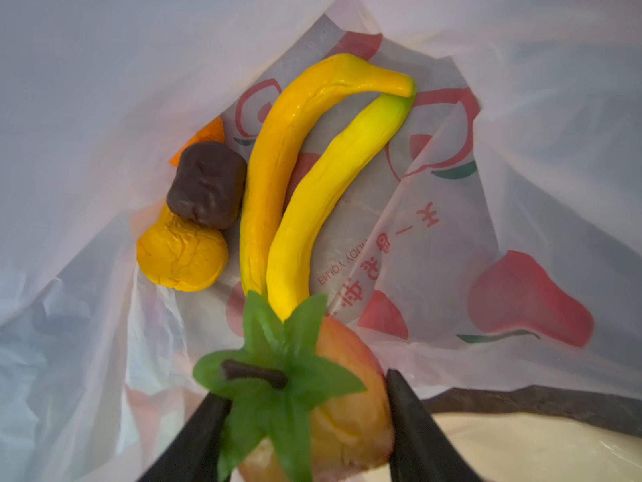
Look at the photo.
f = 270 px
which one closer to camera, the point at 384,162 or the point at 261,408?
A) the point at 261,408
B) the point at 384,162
A) the point at 261,408
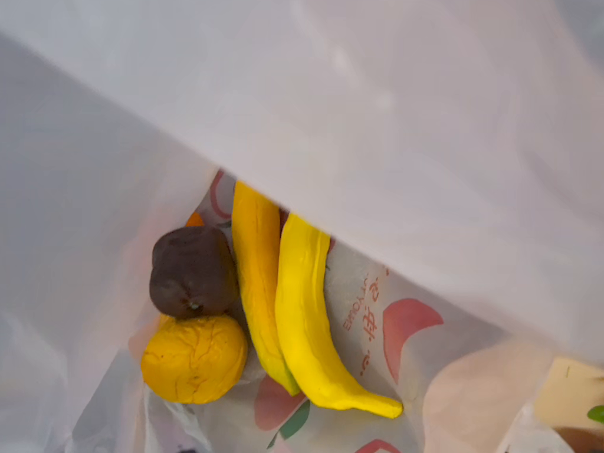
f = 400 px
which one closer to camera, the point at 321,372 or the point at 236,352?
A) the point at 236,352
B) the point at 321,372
B) the point at 321,372
